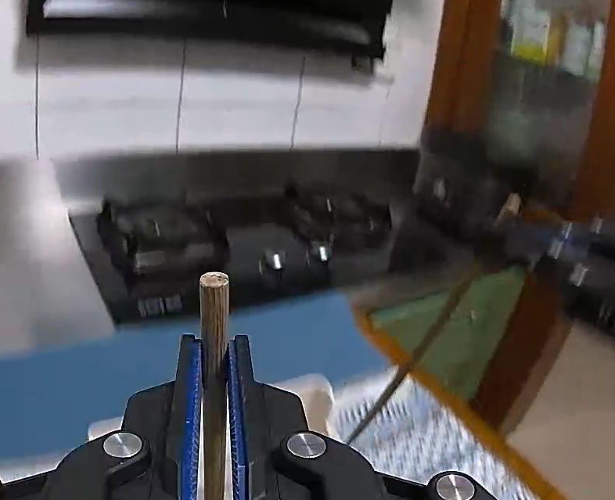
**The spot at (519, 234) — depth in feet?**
approx. 0.7 ft

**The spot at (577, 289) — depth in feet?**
approx. 0.5 ft

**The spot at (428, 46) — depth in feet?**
approx. 4.6 ft

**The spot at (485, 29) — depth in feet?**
approx. 4.3 ft

